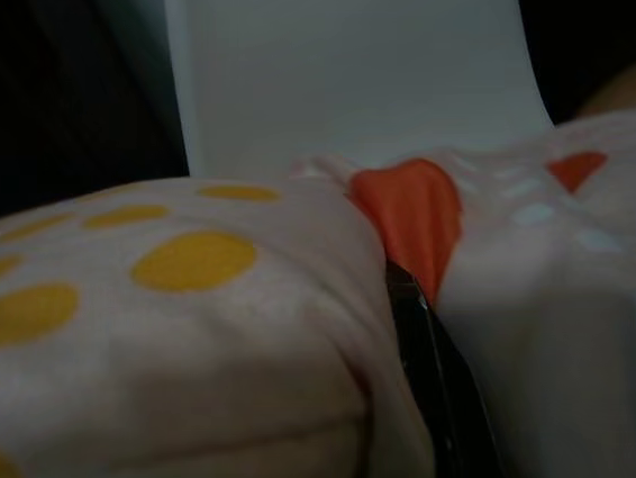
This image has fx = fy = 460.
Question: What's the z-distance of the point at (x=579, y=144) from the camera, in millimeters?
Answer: 138 millimeters.

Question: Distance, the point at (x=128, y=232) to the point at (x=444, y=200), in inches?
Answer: 2.8 inches.

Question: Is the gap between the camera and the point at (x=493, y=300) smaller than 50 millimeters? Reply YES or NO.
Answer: NO.

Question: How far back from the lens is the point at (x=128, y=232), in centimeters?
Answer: 7.0 centimeters.

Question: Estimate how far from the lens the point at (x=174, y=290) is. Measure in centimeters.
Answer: 6.1 centimeters.

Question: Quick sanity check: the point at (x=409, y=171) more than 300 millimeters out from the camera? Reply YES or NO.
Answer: NO.

